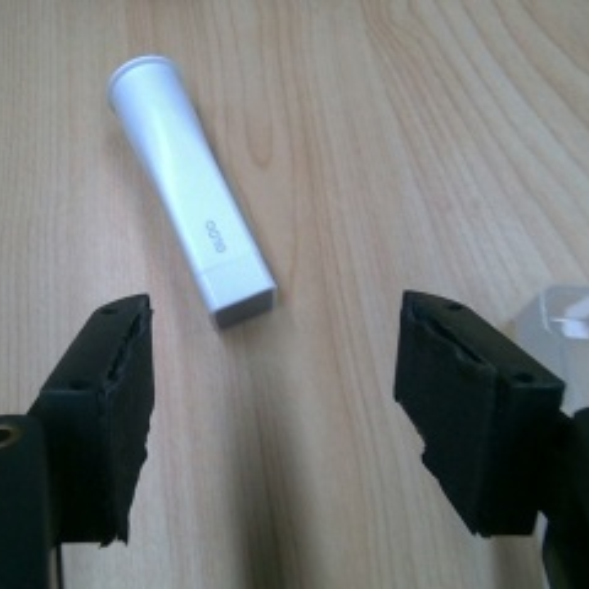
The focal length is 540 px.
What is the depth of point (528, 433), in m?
0.07
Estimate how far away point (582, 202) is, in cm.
16.5
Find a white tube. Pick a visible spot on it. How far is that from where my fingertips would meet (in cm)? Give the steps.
Where the fingertips would meet: at (274, 325), depth ≈ 11.2 cm
White tube: at (197, 187), depth ≈ 15.4 cm
Forward = object depth − fingertip depth = 15.4 − 11.2 = 4.2 cm
Right of the fingertips ≈ -1.9 cm
Down from the fingertips ≈ -3.7 cm
Distance = √(forward² + right² + down²) = √(4.2² + (-1.9)² + (-3.7)²) = 5.9 cm
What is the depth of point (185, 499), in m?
0.14
